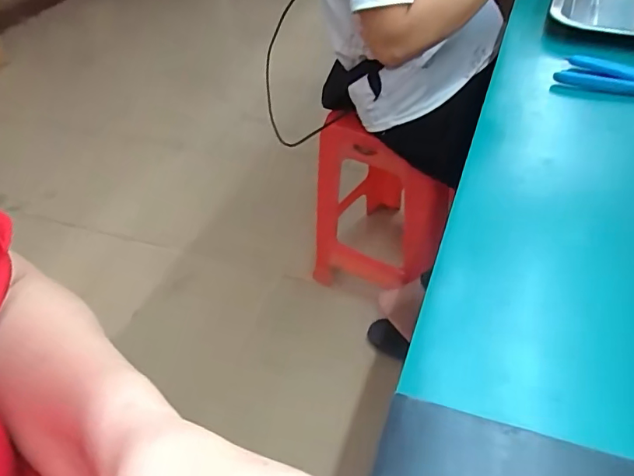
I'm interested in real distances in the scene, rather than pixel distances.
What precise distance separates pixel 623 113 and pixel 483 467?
379 millimetres

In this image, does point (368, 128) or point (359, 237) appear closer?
point (368, 128)

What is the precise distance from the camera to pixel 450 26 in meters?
0.69

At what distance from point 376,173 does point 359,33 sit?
62.3 centimetres

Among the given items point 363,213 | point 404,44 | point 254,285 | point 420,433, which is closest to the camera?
point 420,433

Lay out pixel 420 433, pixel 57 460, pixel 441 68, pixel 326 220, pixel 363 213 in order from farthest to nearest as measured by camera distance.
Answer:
pixel 363 213 → pixel 326 220 → pixel 441 68 → pixel 420 433 → pixel 57 460

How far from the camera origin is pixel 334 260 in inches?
49.02

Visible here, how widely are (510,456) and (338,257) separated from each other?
1008 mm

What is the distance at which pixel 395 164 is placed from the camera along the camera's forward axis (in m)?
0.96

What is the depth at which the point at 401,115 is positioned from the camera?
0.86 m

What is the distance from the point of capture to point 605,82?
454mm

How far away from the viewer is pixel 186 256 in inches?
56.96

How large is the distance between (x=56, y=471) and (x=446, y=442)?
0.17 m

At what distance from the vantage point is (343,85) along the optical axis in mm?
958

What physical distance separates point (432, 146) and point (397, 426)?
70.4 centimetres

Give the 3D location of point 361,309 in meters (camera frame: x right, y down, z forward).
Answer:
(0.110, 0.173, 1.217)

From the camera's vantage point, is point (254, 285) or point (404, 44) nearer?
point (404, 44)

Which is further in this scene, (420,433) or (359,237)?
(359,237)

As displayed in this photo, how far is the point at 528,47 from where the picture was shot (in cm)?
53.3

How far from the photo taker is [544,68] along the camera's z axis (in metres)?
0.49

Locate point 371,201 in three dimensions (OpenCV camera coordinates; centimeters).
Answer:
(17.3, -11.7, 154.9)

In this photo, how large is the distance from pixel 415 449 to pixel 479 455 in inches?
1.17

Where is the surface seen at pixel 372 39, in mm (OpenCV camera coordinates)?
(83, -295, 726)
